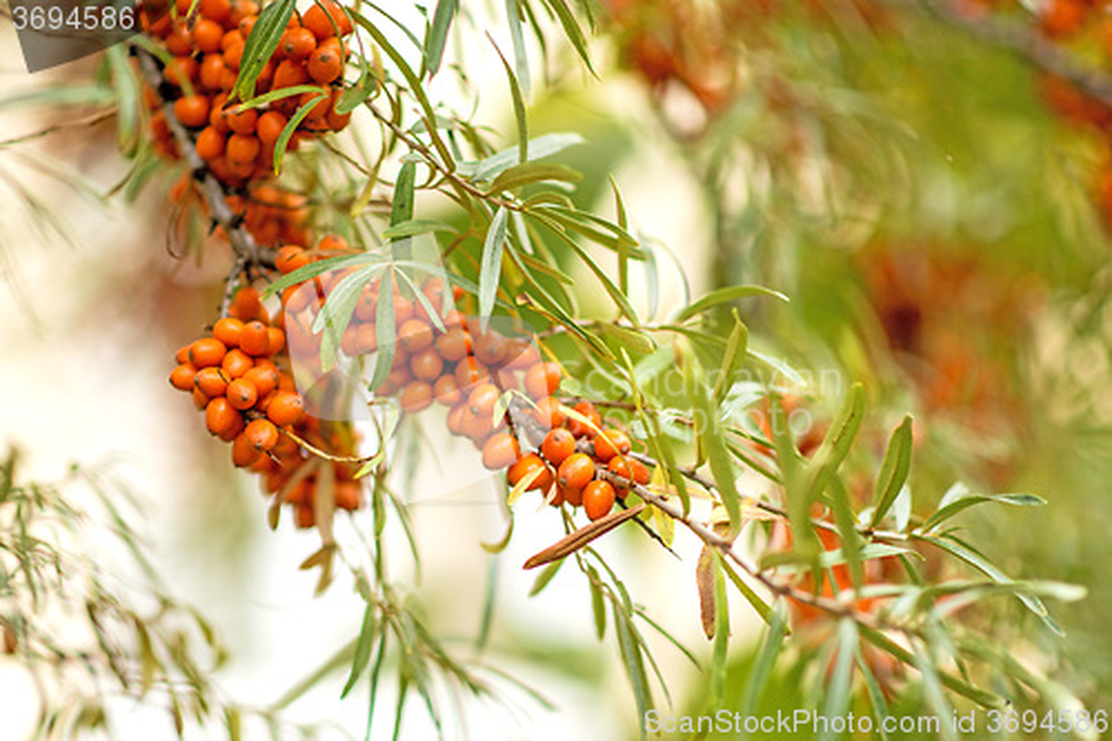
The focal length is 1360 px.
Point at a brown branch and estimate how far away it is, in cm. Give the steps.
Pixel: (205, 181)
Edge pixels: (136, 47), (250, 265)
Size in the image = sqrt((250 - 136)^2 + (265 - 47)^2) = 246 px
Physical size ≈ 6.6 cm
Distance from the camera = focal length * physical size / size in the image = 1360 * 6.6 / 246 = 36.5 cm
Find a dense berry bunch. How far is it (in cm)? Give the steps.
Pixel: (261, 406)
Edge pixels: (214, 325), (343, 508)
Size in the image = sqrt((343 - 214)^2 + (508 - 325)^2) = 224 px
Physical size ≈ 5.4 cm
Distance from the camera = focal length * physical size / size in the image = 1360 * 5.4 / 224 = 32.8 cm
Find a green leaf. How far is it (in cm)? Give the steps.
Pixel: (715, 448)
Edge pixels: (690, 359), (737, 535)
Size in the image = sqrt((737 - 690)^2 + (535 - 359)^2) = 182 px
Physical size ≈ 4.0 cm
Distance from the camera = focal length * physical size / size in the image = 1360 * 4.0 / 182 = 29.9 cm
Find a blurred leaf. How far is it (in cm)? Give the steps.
Pixel: (979, 501)
Edge pixels: (928, 517), (1044, 499)
Size in the image = sqrt((1044 - 928)^2 + (517 - 499)^2) = 117 px
Physical size ≈ 2.8 cm
Distance from the camera = focal length * physical size / size in the image = 1360 * 2.8 / 117 = 32.5 cm
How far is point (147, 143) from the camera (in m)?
0.389
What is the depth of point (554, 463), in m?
0.328
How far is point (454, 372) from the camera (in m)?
0.342
